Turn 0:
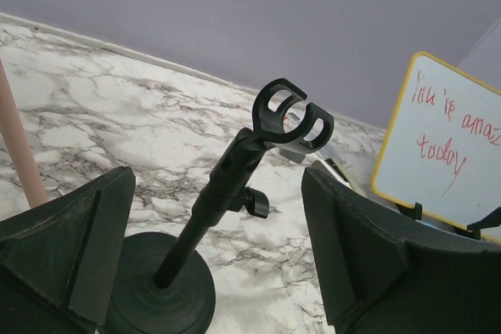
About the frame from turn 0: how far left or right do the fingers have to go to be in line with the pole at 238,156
Right by 1.0 cm
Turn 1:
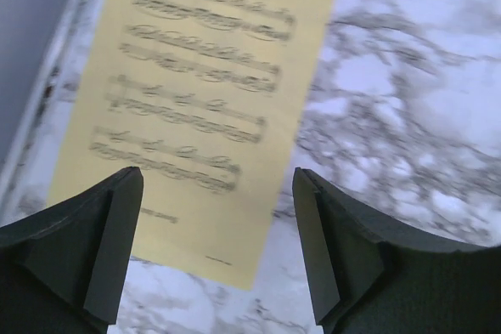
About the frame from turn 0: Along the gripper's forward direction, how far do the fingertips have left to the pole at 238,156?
3.7 cm
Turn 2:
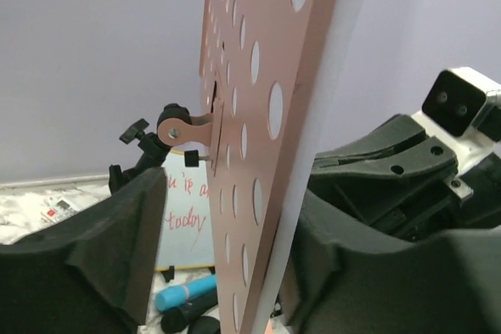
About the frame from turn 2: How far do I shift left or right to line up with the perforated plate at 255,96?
Right by 1.5 cm
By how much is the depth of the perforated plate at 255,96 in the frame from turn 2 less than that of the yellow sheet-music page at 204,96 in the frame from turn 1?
19.3 cm
